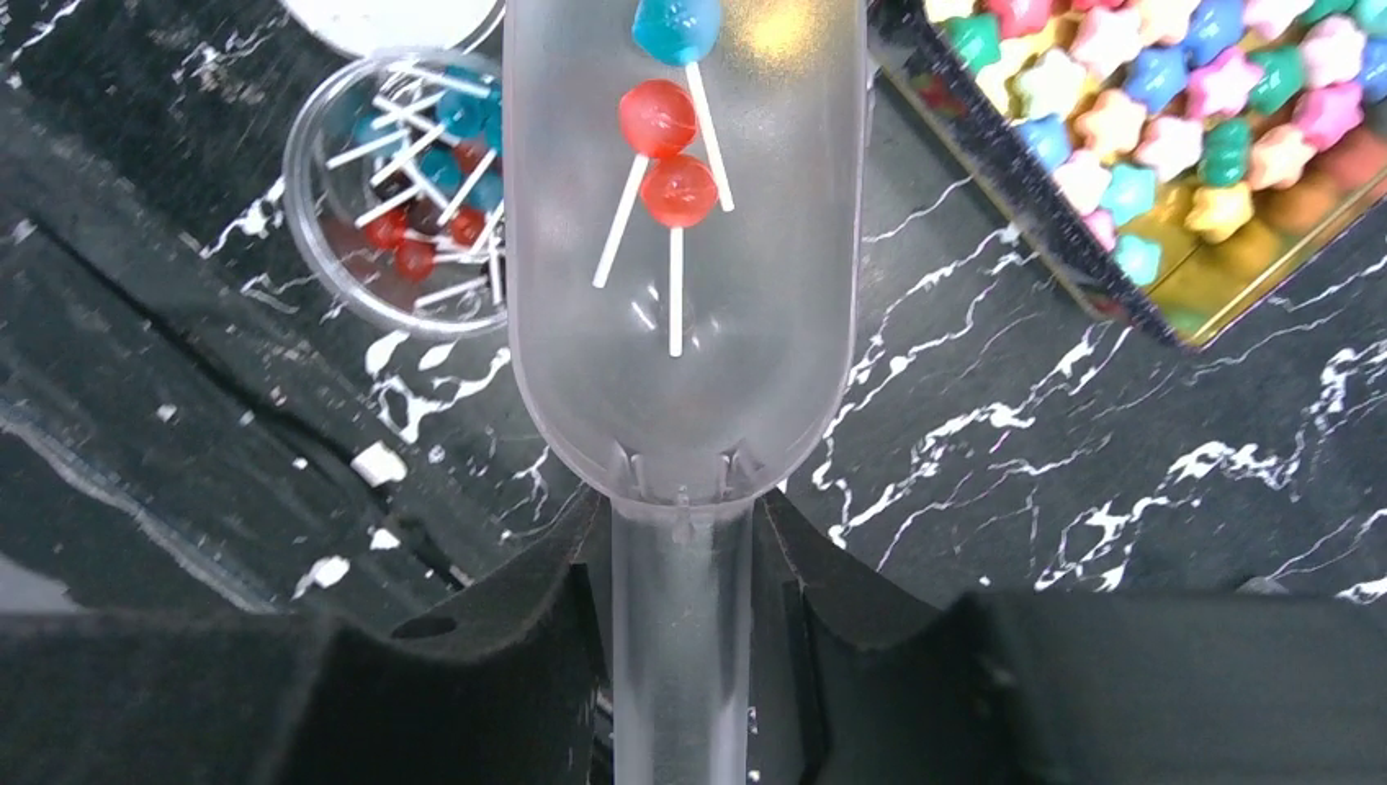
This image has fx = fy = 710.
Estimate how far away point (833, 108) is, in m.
0.113
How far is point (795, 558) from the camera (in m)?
0.097
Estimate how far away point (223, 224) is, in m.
0.256
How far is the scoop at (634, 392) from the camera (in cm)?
12.0
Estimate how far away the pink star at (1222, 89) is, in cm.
26.5
